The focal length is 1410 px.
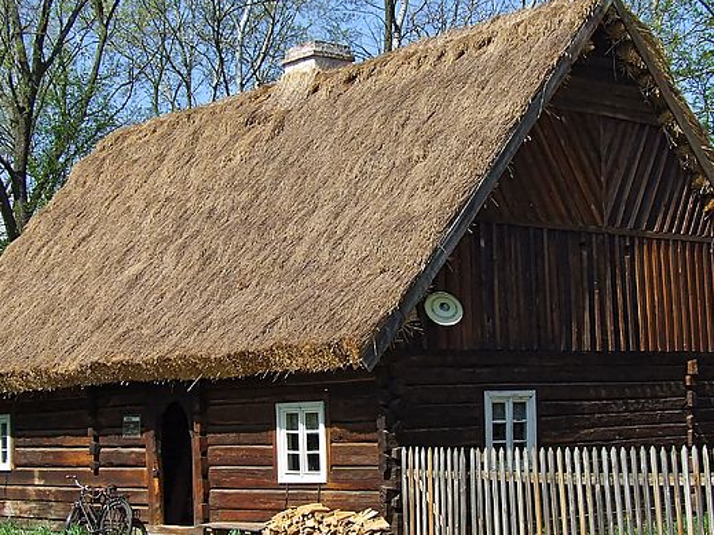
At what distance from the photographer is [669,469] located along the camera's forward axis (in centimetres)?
1416

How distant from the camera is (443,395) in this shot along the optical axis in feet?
55.7

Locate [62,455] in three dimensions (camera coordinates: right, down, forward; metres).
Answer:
(-4.54, 2.91, 21.81)

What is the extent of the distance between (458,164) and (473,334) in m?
2.08

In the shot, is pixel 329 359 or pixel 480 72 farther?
pixel 480 72

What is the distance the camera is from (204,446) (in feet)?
62.3

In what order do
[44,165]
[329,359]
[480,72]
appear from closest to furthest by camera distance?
[329,359] < [480,72] < [44,165]

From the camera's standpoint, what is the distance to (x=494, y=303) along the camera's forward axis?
17466 millimetres

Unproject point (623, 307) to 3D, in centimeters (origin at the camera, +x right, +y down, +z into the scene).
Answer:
(361, 54, 1898)

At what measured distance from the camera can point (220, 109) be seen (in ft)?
82.5

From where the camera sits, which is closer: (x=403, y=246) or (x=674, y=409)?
(x=403, y=246)

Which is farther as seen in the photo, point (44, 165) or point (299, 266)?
point (44, 165)

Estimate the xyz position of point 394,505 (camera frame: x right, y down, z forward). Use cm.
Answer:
(42, 271, 1599)

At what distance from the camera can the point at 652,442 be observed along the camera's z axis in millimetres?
19294

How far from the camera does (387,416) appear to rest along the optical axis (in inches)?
641

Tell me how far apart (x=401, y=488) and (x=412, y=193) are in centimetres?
367

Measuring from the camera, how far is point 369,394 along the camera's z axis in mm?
16532

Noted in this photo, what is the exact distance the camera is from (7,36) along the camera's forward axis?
112 feet

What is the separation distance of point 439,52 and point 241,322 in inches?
220

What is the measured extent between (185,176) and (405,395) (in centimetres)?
850

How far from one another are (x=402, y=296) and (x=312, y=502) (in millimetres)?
3333

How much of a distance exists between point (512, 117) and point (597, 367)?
3.86 m

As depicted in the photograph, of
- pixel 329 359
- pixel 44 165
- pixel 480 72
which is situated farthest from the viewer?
pixel 44 165
